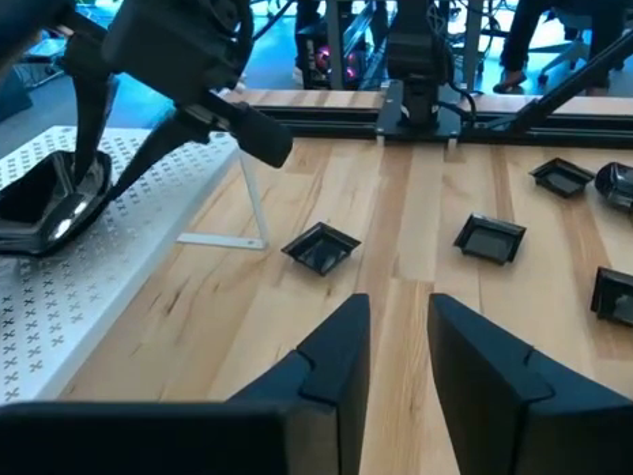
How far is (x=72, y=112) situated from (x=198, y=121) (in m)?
3.228

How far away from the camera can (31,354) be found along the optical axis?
0.811 feet

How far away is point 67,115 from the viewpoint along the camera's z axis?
3.017m

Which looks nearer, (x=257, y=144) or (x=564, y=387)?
(x=564, y=387)

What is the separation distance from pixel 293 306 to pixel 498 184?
0.317 meters

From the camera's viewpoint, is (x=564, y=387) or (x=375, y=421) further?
(x=375, y=421)

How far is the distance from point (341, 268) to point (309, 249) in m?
0.041

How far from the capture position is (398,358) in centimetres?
37.5

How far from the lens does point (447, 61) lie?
23.10 inches

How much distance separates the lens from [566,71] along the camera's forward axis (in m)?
2.665

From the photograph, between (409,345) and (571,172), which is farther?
(571,172)

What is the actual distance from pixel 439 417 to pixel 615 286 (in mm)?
218

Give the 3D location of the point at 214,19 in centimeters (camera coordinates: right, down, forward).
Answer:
(-5.8, -12.5, 26.0)

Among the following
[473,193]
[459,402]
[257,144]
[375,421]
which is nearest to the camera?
[459,402]

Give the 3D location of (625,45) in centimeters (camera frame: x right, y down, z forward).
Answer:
(38.7, -24.1, 51.2)

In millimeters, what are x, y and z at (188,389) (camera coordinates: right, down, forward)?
(-105, 127, 378)

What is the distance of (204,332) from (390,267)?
194mm

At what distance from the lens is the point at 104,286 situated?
0.926 ft

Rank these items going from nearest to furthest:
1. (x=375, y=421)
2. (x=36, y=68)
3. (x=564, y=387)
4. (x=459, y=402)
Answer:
1. (x=564, y=387)
2. (x=459, y=402)
3. (x=375, y=421)
4. (x=36, y=68)

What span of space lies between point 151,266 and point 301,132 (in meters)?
0.452

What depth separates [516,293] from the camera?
412 millimetres

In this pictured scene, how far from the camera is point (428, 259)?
1.518 feet

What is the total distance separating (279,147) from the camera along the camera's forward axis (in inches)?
11.94
